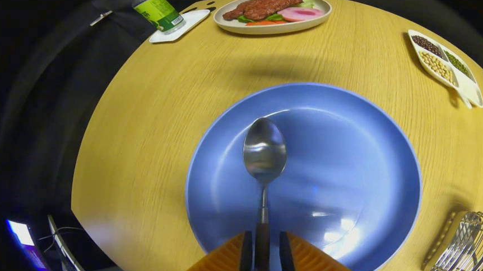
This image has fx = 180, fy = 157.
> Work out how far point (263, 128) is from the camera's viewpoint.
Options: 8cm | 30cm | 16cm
16cm
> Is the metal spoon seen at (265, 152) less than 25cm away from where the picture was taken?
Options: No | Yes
Yes
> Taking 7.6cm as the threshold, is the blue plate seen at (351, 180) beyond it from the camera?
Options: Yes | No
Yes
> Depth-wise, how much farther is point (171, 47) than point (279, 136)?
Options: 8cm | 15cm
15cm
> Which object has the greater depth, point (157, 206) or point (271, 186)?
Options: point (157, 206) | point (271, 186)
point (157, 206)
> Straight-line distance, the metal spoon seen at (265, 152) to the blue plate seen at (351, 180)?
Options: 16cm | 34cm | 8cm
8cm
